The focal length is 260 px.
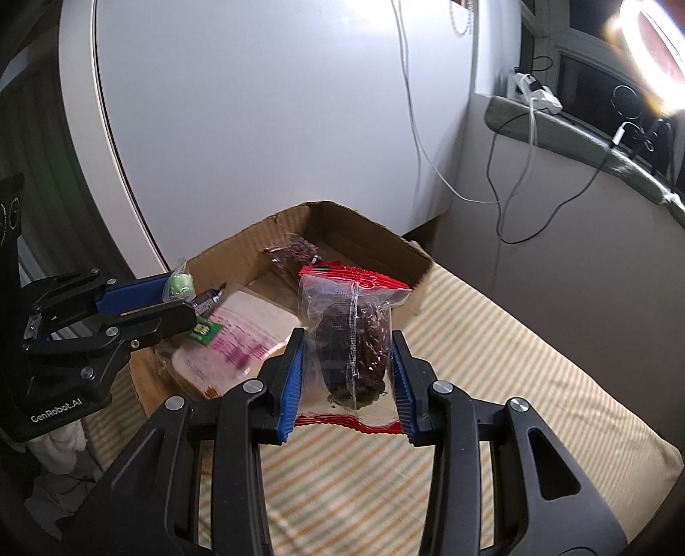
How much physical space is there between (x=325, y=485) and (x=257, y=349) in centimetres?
11.8

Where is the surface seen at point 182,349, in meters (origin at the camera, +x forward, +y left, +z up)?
(0.184, 0.135, -0.067)

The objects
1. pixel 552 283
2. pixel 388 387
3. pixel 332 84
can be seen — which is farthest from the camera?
pixel 552 283

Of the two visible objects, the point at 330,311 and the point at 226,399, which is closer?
the point at 226,399

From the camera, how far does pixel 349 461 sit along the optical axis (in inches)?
6.32

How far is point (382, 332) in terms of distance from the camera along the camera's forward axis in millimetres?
99

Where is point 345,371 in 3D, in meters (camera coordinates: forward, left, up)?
(0.093, -0.001, -0.038)

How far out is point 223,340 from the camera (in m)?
0.19

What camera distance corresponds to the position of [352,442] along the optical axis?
17.2 centimetres

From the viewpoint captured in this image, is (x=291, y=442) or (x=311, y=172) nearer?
(x=291, y=442)

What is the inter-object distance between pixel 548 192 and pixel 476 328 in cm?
38.2

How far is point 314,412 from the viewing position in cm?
9.9

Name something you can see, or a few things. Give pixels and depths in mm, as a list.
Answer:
- striped mat (492, 364): 211 mm

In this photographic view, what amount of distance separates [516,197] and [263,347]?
556 mm

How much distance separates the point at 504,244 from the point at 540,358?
406 mm

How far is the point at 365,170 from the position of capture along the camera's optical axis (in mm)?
400

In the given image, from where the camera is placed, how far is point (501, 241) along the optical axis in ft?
1.78

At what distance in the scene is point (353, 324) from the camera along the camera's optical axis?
9.9 cm
